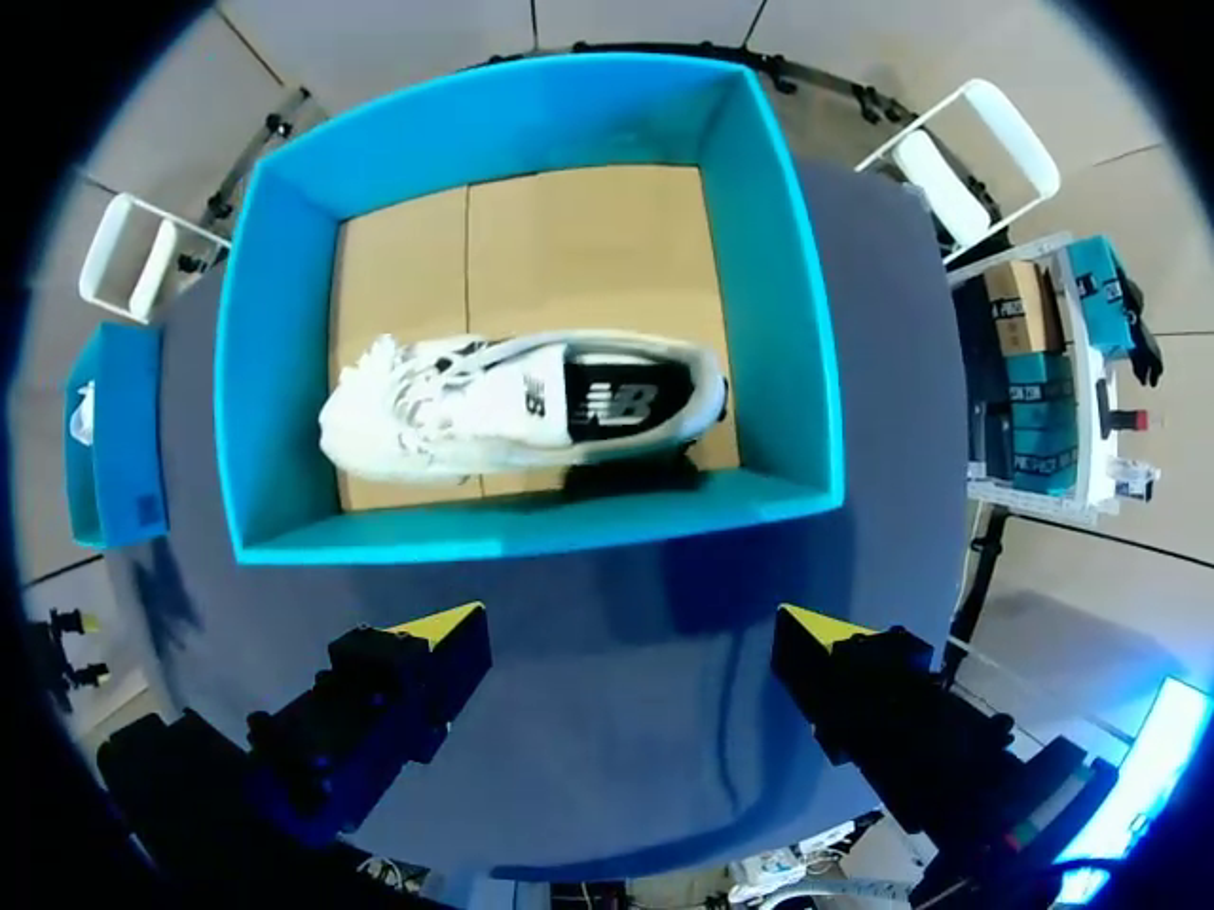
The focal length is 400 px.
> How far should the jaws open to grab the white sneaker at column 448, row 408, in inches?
Just about 2.8 in.
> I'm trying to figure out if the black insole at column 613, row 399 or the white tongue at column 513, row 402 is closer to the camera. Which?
The white tongue is the nearer one.
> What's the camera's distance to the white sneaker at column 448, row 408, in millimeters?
It's about 208 mm away.
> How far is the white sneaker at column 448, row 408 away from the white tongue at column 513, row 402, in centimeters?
About 4.3 cm.
